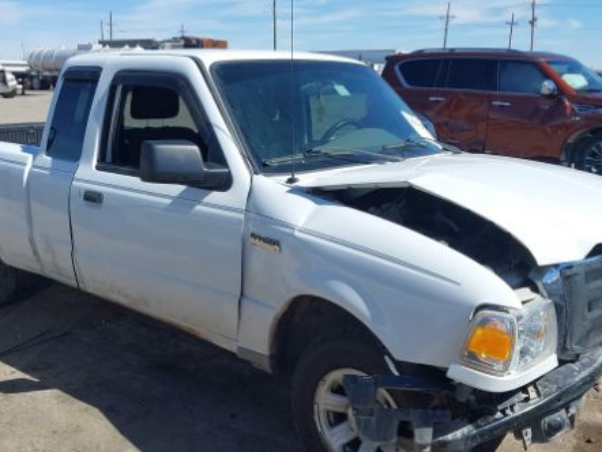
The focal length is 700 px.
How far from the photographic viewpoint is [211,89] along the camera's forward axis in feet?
12.2

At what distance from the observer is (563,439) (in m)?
3.84

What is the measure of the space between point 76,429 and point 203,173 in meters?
1.65

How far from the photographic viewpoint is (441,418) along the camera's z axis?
2.69 metres

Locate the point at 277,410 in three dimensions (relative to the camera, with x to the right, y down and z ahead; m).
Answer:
(-0.14, 1.10, 4.10)

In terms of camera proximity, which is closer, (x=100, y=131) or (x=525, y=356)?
(x=525, y=356)

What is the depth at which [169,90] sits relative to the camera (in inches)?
157

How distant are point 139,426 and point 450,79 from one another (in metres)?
8.79

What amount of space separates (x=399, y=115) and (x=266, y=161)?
1288 millimetres

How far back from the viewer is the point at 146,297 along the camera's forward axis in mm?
4019

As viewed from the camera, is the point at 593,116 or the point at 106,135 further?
the point at 593,116

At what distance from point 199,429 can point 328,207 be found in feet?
5.11

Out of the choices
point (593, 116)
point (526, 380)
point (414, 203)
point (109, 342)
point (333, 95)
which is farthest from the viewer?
point (593, 116)

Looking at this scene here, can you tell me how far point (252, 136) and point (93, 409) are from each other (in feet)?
6.15

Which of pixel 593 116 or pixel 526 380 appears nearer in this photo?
pixel 526 380

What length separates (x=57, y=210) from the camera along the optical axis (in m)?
4.43

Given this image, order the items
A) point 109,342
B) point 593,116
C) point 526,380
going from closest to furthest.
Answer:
1. point 526,380
2. point 109,342
3. point 593,116

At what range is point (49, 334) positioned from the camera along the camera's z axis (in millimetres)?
5114

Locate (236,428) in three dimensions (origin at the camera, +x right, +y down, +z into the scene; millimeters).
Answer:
(-367, 1146, 3877)

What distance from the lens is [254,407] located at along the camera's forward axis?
412 centimetres

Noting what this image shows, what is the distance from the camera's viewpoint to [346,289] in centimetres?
296

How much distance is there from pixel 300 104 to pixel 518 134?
7479mm

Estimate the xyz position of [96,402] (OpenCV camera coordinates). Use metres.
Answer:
(-1.24, 1.06, 4.11)
